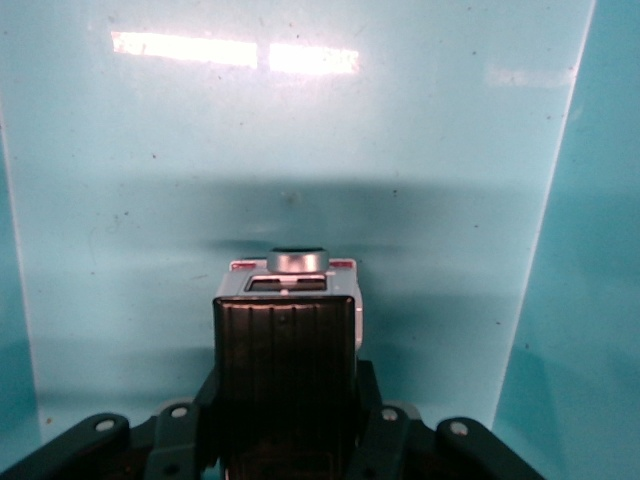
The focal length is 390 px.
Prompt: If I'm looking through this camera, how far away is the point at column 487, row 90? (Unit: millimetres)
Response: 149

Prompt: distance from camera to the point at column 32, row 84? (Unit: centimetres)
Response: 13.9

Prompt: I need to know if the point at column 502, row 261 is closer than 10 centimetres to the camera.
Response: no

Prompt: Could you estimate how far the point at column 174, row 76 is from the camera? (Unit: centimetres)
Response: 14.1

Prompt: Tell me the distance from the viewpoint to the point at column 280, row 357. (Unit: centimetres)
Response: 11.4

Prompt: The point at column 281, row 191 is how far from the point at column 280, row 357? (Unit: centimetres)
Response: 6.8

